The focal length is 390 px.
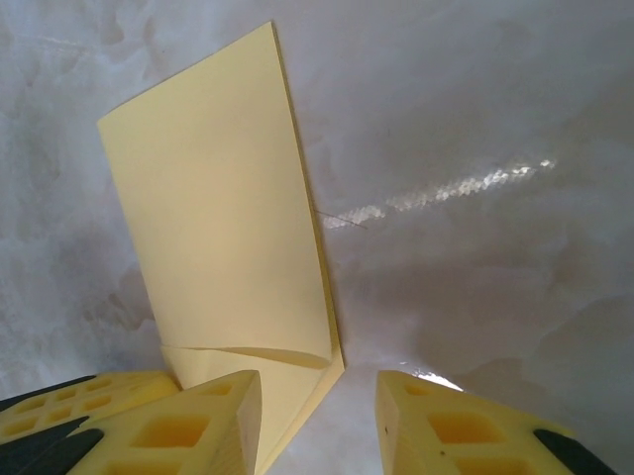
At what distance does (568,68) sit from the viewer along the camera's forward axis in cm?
7.2

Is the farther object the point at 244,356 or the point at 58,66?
the point at 58,66

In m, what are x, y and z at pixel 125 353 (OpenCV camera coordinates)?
(-0.096, 0.056, 0.194)

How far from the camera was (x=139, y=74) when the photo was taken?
140 millimetres

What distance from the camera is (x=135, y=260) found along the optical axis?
16.8 cm

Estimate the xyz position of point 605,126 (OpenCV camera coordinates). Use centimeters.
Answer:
(5.3, -2.1, 7.0)

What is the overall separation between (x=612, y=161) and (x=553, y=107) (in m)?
0.01

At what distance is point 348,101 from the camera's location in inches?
3.84

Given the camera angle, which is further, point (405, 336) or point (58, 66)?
point (58, 66)

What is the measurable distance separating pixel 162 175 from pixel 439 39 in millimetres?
105

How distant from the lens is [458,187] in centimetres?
8.7

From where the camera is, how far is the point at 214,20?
0.378ft

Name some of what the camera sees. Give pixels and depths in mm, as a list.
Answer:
- paper (219, 228): 134 mm

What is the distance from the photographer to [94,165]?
0.17 metres

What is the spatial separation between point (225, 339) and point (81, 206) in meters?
0.10

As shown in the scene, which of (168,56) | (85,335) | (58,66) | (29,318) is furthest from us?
(29,318)

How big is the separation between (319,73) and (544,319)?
79mm

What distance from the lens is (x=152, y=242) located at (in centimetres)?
15.8
